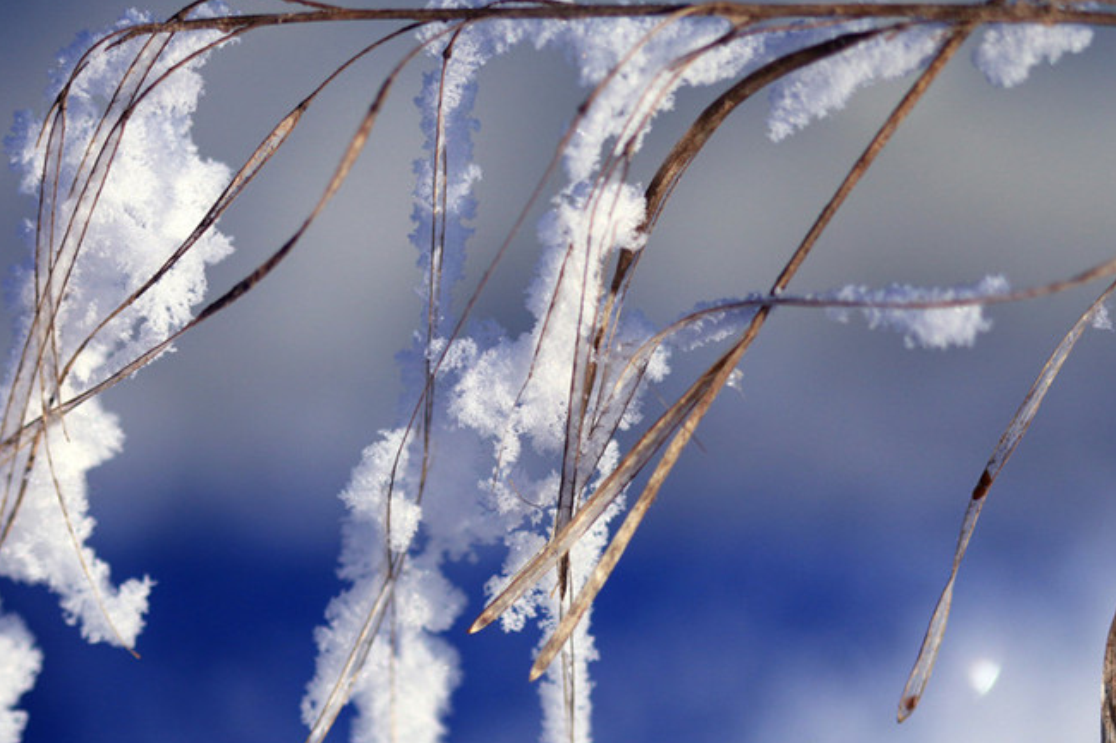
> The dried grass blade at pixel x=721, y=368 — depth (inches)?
2.1 in.
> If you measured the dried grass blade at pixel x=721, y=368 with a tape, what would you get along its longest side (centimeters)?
4.5 cm.
